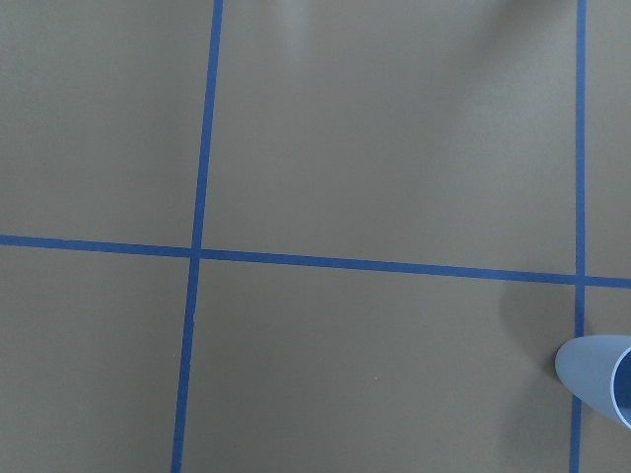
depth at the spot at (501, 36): 495 millimetres
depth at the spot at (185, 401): 459 millimetres
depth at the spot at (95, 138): 477 millimetres
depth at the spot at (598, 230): 481 millimetres
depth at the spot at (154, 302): 466 millimetres
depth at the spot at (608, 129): 489 millimetres
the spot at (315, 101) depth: 485 millimetres
